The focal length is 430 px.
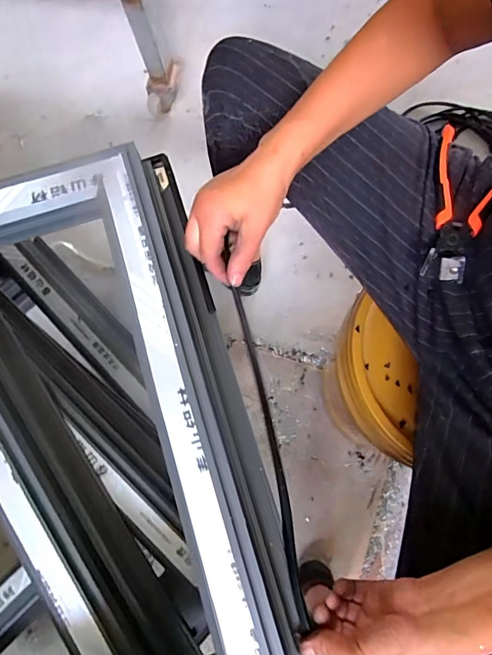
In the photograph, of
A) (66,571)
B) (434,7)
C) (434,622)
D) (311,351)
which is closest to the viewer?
(434,622)

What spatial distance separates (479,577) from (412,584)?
0.06 metres

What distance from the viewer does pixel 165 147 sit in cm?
104.5

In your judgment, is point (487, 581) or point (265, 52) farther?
point (265, 52)

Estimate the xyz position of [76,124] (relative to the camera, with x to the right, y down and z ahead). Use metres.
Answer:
(-0.406, -0.491, 1.068)

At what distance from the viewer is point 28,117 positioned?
3.472 ft

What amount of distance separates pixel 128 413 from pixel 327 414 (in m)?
0.39

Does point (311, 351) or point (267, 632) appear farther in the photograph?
point (311, 351)

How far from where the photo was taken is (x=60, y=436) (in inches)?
20.26

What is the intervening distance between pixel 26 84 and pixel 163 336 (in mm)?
1231

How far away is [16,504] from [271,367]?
0.55 meters

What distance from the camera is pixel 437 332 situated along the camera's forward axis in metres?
0.46

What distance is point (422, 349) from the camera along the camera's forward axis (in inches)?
18.63

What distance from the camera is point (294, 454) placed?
0.87m

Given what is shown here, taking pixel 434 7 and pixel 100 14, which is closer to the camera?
pixel 434 7

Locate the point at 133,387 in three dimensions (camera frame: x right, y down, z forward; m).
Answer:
(-0.173, 0.093, 0.691)

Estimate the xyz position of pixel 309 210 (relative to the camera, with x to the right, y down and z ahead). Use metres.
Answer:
(0.075, -0.138, 0.500)

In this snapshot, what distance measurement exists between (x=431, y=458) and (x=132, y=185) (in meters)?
0.41

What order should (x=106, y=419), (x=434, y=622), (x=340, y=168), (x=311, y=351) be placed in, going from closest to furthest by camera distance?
1. (x=434, y=622)
2. (x=340, y=168)
3. (x=106, y=419)
4. (x=311, y=351)

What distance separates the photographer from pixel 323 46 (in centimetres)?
109.1

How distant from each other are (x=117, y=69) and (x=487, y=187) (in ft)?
3.79

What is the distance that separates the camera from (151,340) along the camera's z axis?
1.319ft

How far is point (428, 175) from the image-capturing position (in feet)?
1.46
